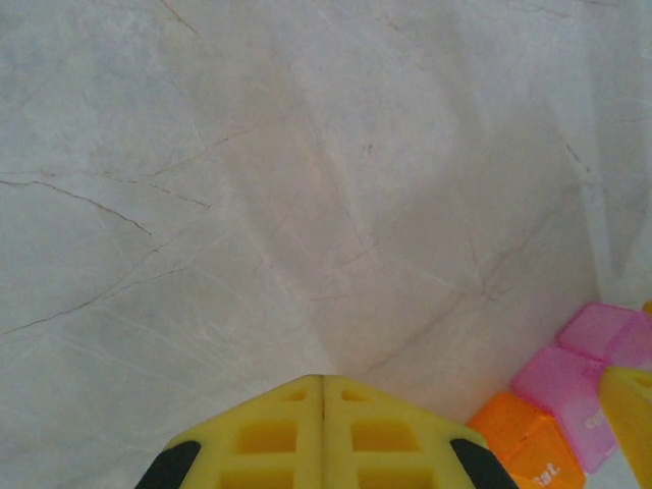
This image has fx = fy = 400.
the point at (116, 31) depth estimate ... 9.9 cm
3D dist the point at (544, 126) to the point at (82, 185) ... 15.9 cm
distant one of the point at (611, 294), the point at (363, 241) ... the point at (611, 294)
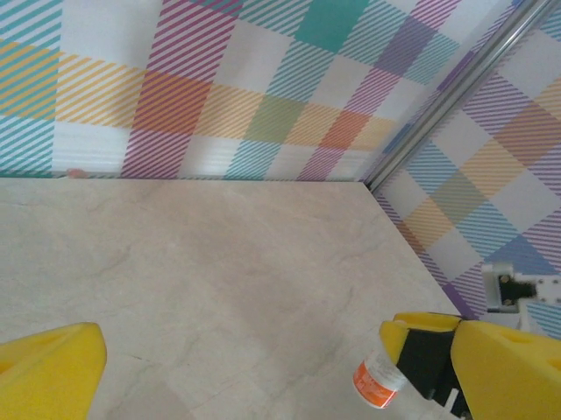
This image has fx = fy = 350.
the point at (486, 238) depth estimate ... 69.2 cm
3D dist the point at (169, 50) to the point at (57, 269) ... 27.7 cm
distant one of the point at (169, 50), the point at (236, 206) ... the point at (236, 206)
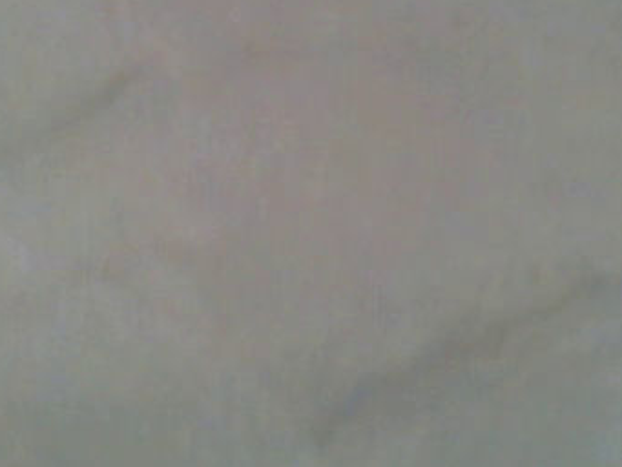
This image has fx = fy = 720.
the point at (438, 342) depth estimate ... 18.5 cm
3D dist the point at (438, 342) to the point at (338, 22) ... 11.9 cm
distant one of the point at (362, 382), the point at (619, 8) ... the point at (619, 8)
